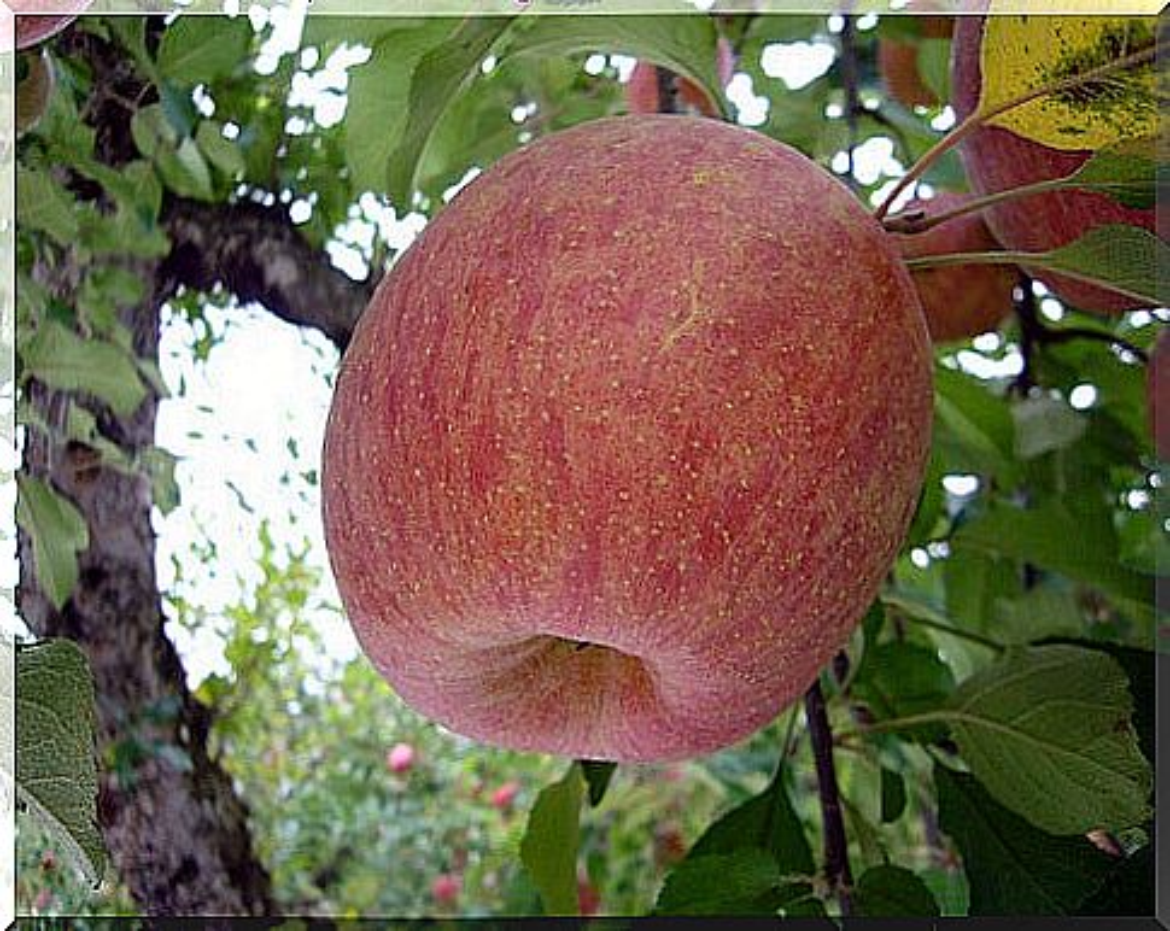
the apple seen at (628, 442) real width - 7.8 cm
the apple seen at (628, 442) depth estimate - 30.4 cm
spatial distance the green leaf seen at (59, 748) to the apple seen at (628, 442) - 9.6 cm
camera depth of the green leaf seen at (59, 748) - 33.2 cm
